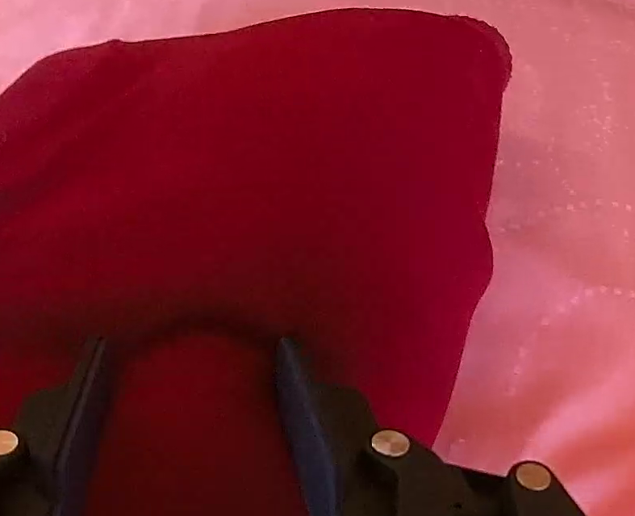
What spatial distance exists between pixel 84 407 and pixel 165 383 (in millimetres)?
28

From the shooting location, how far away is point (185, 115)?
0.532 feet

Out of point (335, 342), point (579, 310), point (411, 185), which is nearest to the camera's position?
point (335, 342)

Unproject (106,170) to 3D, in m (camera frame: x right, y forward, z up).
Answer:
(-0.070, 0.154, 0.029)

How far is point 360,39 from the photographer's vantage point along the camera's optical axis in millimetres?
176

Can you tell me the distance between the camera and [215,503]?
9.2 cm

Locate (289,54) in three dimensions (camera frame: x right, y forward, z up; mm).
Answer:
(-8, 174, 75)

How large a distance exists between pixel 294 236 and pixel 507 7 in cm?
29.9

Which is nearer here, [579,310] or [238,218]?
[238,218]

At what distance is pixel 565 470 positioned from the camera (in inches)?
5.48

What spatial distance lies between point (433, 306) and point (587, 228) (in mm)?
115

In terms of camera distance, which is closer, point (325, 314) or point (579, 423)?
point (325, 314)

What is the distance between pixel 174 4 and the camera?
1.211ft

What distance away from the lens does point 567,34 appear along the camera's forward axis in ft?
0.960

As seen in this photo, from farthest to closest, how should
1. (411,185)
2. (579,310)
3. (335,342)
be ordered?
(579,310)
(411,185)
(335,342)

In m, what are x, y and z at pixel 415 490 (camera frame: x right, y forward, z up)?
(0.017, 0.070, -0.035)

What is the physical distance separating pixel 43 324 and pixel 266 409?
68 mm

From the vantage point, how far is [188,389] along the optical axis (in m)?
0.107

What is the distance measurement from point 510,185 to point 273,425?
0.532 ft

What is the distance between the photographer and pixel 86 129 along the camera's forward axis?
167 mm

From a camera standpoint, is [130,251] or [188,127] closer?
[130,251]

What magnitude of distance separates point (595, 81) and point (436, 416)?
24.1cm

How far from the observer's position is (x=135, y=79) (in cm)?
18.4
